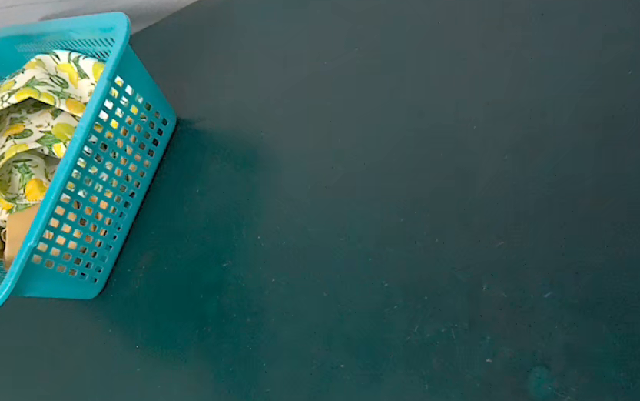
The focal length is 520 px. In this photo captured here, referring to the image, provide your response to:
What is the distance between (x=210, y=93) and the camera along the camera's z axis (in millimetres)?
514

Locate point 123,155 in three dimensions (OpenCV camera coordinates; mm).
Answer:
(-181, -37, 460)

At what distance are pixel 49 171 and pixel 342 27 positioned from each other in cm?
30.6

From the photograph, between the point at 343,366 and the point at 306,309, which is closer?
the point at 343,366

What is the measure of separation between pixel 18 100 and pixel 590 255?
1.558 feet

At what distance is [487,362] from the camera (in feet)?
0.926

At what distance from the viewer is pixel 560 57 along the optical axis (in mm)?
337

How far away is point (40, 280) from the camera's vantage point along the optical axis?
16.19 inches

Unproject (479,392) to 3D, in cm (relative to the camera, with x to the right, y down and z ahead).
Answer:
(8.2, 9.6, 27.8)

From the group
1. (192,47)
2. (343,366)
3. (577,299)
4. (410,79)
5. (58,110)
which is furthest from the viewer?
(192,47)

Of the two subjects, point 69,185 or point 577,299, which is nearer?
point 577,299

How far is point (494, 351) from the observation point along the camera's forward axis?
283 millimetres

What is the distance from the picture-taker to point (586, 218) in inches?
11.41

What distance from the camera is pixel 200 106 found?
514mm

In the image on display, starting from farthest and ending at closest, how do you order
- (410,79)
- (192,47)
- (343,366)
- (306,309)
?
(192,47) → (410,79) → (306,309) → (343,366)

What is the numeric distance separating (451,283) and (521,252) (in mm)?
40

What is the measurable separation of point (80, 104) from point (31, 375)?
265 millimetres

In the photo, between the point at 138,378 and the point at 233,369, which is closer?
the point at 233,369

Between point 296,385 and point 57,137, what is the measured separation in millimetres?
323

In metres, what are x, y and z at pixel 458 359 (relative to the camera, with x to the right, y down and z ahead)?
(0.074, 0.083, 0.290)

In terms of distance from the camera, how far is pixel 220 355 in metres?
0.375

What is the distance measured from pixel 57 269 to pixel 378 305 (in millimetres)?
282

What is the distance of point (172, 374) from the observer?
392mm
